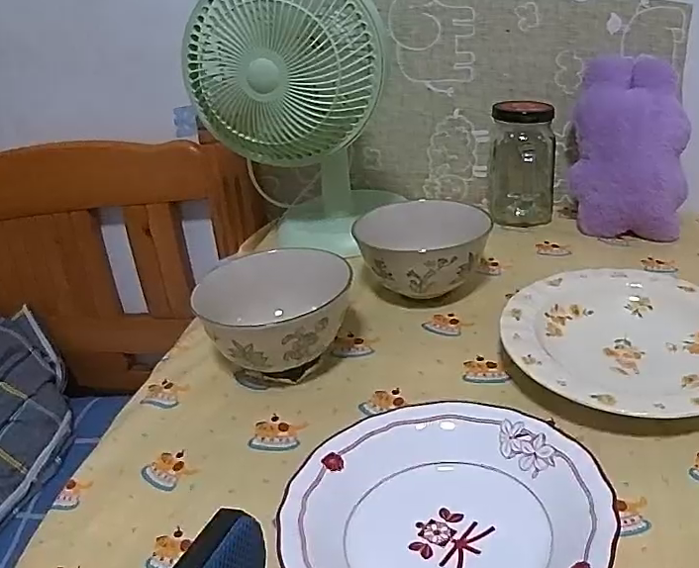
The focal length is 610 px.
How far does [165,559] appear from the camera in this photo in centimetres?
32.1

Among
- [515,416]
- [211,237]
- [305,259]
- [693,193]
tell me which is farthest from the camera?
[211,237]

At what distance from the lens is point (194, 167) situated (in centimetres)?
82.1

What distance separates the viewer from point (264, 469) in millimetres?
382

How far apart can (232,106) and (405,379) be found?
1.053 ft

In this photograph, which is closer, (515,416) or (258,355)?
(515,416)

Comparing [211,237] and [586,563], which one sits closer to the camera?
[586,563]

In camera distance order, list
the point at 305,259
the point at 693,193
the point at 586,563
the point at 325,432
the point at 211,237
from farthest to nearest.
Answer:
the point at 211,237 → the point at 693,193 → the point at 305,259 → the point at 325,432 → the point at 586,563

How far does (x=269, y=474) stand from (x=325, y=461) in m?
0.06

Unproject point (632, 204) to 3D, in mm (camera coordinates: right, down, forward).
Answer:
(303, -92, 609)

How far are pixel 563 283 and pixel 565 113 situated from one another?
0.31 metres

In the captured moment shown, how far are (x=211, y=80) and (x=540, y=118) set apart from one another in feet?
1.16

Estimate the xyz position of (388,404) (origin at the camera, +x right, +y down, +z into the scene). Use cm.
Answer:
(2.7, 8.5, 42.8)

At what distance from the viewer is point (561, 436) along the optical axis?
32.5 cm

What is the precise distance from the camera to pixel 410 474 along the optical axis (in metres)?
0.35

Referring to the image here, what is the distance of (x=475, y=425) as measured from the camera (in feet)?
1.16

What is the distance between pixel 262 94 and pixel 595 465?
0.44 m

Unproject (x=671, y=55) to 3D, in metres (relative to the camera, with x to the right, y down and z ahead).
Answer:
(0.372, -0.290, 0.629)

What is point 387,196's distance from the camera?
0.75 m

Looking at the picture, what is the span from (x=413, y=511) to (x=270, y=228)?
0.56m

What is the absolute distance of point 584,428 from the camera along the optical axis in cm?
37.2

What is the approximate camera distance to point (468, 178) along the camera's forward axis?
771 millimetres

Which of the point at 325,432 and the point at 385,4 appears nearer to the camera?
the point at 325,432
